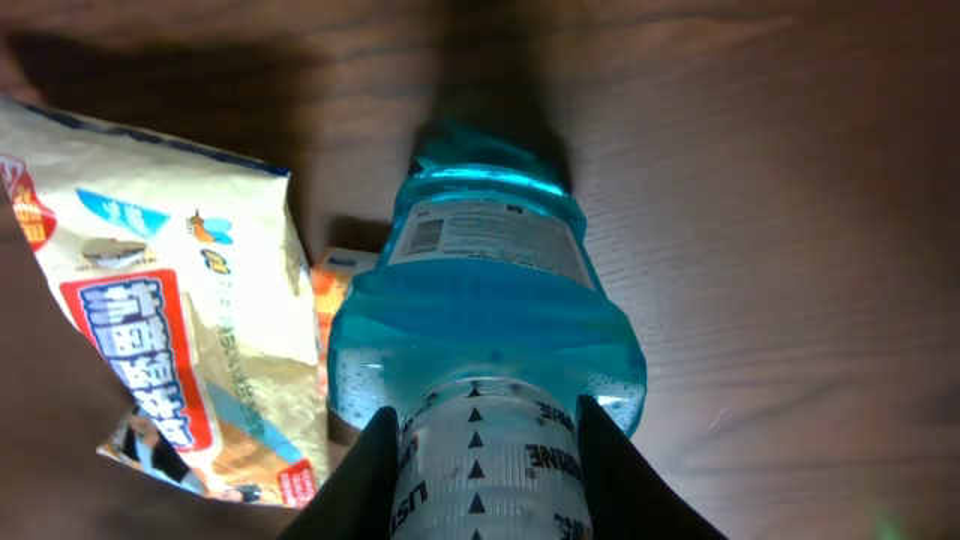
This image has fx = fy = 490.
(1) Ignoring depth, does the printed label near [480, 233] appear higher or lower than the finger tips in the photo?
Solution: Higher
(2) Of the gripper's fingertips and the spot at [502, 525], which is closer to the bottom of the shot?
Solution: The spot at [502, 525]
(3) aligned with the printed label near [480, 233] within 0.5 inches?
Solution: Nope
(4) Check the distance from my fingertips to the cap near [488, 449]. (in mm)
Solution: 21 millimeters
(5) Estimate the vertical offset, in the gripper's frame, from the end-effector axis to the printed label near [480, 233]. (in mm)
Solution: Up: 23 millimeters
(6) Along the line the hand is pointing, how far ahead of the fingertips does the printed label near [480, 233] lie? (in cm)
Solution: 5.8 centimeters
